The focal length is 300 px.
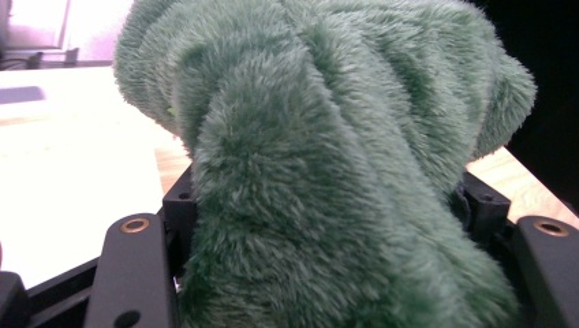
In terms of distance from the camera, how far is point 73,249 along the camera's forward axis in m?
0.228

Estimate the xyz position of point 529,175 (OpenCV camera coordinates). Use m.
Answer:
(0.332, 0.017, 0.404)

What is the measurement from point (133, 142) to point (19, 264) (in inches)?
5.09

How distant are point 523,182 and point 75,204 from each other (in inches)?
20.33

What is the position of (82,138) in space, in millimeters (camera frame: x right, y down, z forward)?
(-185, -22, 264)

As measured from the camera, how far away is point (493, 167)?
401 millimetres

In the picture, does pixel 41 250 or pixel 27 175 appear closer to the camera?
pixel 41 250

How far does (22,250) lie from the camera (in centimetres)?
22.1

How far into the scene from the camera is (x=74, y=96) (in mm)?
239

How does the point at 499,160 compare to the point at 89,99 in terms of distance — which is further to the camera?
the point at 499,160

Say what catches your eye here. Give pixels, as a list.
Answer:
- plush (328, 156)

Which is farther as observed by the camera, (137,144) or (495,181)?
(495,181)

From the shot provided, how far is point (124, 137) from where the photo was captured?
283 millimetres

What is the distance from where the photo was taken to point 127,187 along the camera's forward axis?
270 mm

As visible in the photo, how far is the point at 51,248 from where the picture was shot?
0.226 metres

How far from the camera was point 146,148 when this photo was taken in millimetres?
302

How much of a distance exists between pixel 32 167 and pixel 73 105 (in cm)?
7.3

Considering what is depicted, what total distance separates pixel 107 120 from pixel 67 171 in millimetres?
61
